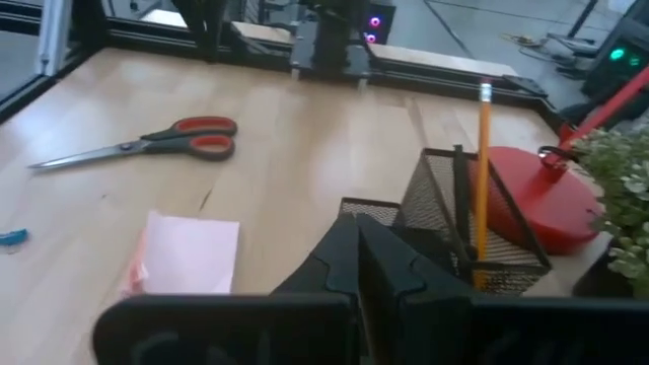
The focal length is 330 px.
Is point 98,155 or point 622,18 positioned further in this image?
point 622,18

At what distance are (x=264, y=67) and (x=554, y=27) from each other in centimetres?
444.0

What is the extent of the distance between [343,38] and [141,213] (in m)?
0.372

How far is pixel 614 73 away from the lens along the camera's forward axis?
2.778 metres

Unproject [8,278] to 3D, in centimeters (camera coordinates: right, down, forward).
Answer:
(-22.1, 6.8, 22.7)

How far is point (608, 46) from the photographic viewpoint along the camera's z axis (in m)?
2.898

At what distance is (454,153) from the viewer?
24.5 cm

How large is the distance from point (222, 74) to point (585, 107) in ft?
1.509

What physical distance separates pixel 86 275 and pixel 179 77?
0.314 meters

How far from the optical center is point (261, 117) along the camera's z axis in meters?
0.421

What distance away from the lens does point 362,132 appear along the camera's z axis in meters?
0.431

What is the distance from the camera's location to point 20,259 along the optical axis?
0.239 meters

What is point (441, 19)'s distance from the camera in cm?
352.3

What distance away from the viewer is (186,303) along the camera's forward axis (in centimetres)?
3.4

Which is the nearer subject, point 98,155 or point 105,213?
point 105,213

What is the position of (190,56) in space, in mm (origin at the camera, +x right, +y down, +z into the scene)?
(-209, -195, 507)

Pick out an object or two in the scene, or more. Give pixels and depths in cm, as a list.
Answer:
- pencil [482, 163]: 23.7 cm
